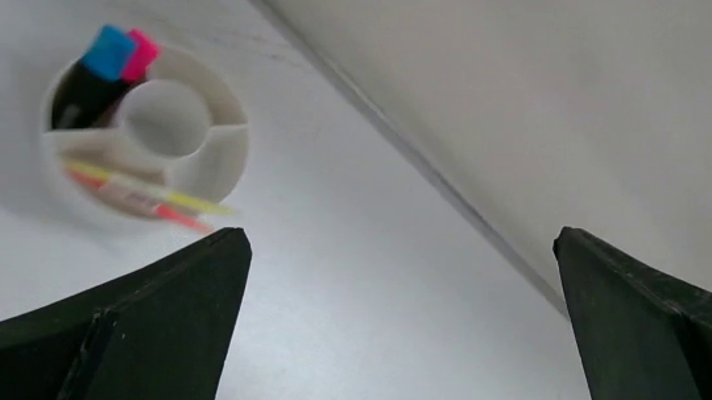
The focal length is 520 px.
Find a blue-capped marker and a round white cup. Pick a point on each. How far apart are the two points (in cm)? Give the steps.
Blue-capped marker: at (92, 87), depth ≈ 37.7 cm
Round white cup: at (162, 118), depth ≈ 39.1 cm
Difference in the image plane ≈ 5.0 cm
Depth difference = 39.1 - 37.7 = 1.4 cm
Straight-line distance = √(difference in the image plane² + depth difference²) = √(5.0² + 1.4²) = 5.2 cm
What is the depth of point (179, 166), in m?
0.405
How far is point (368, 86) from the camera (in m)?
0.665
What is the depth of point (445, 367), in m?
0.655
